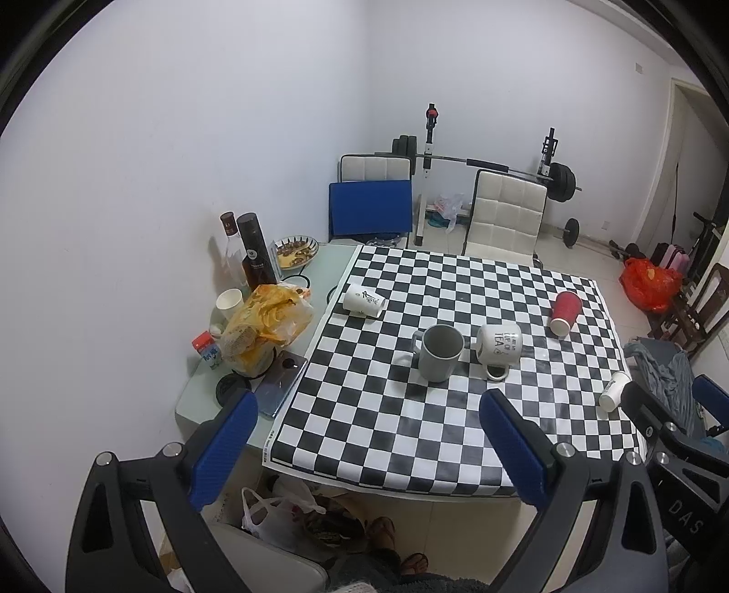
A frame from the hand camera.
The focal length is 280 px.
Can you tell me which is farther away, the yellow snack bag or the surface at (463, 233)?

the surface at (463, 233)

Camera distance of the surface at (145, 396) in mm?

451 millimeters

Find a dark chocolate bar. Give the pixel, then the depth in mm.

I can't tell, because I don't see any dark chocolate bar.

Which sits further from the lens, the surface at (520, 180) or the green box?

I can't find the green box in this picture.

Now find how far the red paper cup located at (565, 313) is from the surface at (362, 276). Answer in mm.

592 millimeters

